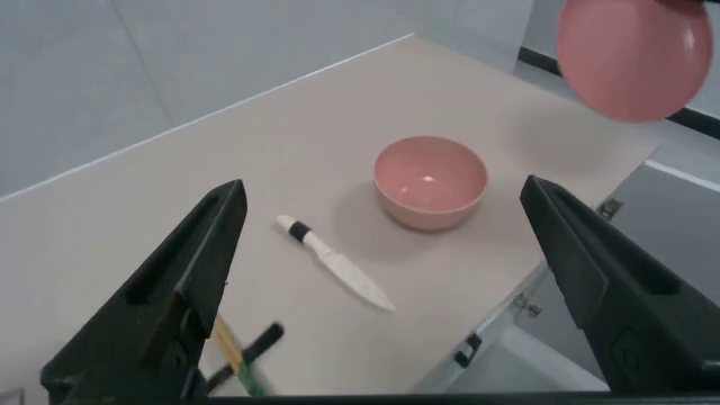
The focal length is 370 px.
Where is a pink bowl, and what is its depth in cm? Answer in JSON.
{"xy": [431, 173], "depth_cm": 54.4}
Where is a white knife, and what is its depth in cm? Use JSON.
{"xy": [335, 262], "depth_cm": 45.7}
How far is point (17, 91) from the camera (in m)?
0.49
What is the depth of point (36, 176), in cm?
56.5
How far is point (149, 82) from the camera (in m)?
0.60
